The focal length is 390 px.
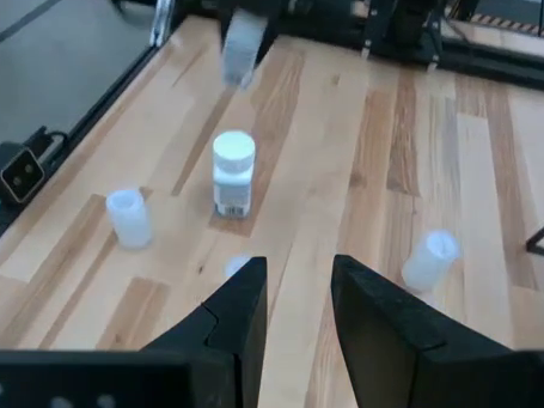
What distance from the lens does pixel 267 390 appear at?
0.310 m

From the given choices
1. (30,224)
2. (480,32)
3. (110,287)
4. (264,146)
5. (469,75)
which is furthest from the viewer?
(480,32)

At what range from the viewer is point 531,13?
9.390 feet

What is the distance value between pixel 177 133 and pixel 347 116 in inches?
9.13

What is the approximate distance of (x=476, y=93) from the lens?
2.011ft

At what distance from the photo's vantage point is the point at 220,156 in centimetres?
35.4

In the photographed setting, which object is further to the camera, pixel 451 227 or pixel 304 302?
pixel 451 227

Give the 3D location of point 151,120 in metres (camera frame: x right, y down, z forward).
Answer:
(-0.156, -0.108, 0.500)

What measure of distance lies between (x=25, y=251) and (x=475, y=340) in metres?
0.403

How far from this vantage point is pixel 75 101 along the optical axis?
5.974ft

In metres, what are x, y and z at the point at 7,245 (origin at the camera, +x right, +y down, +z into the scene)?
(-0.255, 0.040, 0.365)

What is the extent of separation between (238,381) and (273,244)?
1.115ft

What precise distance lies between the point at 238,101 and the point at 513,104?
1.381 ft

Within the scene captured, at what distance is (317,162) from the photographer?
18.90 inches

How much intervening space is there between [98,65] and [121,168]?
1.819 metres

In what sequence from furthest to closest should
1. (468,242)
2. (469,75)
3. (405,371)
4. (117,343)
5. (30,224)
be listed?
(469,75), (468,242), (30,224), (117,343), (405,371)

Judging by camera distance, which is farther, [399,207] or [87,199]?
[399,207]

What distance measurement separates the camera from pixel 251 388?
0.075m

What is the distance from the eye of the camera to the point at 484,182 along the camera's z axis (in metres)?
0.487

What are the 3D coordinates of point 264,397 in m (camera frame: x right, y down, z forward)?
(-0.006, 0.154, 0.306)

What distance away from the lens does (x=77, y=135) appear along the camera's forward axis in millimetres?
467

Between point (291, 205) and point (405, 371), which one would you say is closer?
point (405, 371)

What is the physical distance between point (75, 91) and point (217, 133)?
1.683 metres
